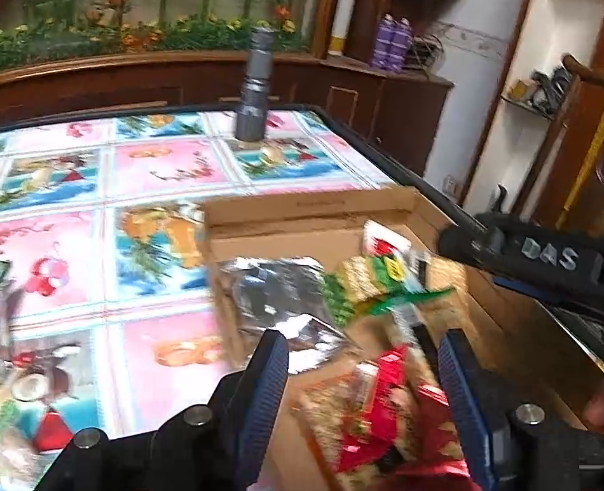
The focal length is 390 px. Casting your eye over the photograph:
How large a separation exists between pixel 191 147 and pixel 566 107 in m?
0.785

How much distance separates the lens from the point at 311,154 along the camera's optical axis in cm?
50.3

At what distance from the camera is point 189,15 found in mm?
1127

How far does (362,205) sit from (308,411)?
21.6cm

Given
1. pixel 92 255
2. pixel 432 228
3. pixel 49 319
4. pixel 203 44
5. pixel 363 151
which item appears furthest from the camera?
pixel 203 44

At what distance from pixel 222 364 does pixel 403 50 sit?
145.0cm

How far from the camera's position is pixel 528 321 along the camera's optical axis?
0.248 metres

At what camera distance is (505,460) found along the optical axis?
0.062 m

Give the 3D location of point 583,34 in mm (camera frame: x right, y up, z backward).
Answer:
(917, 722, -915)

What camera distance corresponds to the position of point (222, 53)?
1.188 metres

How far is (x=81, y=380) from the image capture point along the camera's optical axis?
19.2 centimetres

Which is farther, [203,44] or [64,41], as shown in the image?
[203,44]

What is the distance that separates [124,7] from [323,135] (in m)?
0.952

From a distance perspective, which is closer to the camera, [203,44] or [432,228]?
[432,228]

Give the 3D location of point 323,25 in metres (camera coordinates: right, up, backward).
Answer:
(0.056, 0.816, -1.290)

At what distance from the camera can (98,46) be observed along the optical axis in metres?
1.000

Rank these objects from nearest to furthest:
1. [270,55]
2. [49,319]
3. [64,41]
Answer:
[49,319]
[270,55]
[64,41]

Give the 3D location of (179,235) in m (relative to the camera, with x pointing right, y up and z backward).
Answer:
(-0.104, 0.008, -0.320)

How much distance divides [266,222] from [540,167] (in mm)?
737

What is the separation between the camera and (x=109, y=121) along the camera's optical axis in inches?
19.37

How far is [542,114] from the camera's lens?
103.4 cm

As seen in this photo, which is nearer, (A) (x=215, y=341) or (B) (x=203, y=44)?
(A) (x=215, y=341)

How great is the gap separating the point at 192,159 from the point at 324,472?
371 millimetres
